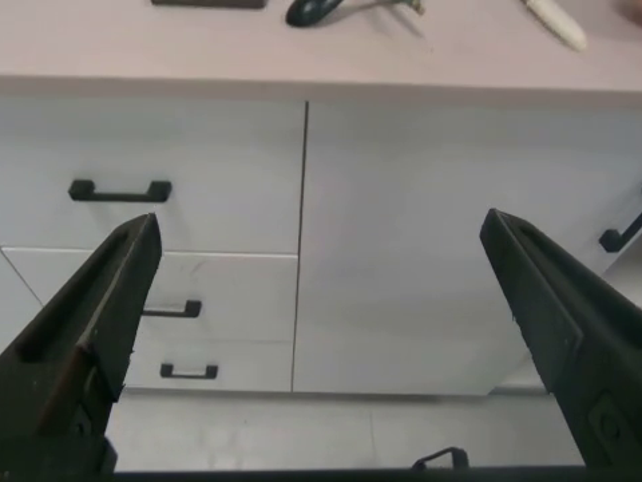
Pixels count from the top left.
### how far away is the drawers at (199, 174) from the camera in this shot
roughly 16.5 in

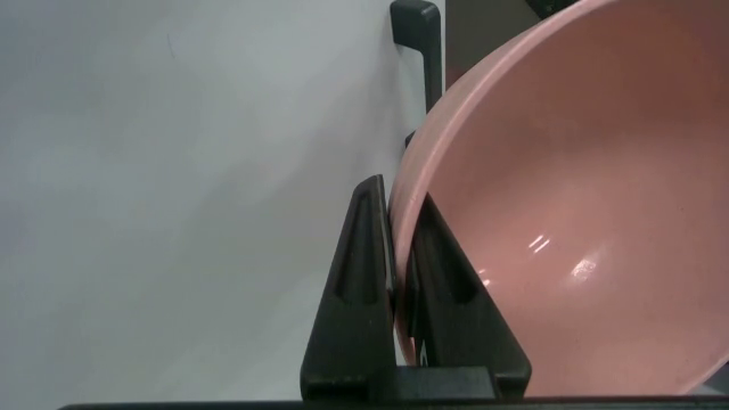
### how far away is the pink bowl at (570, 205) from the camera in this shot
roughly 6.1 in

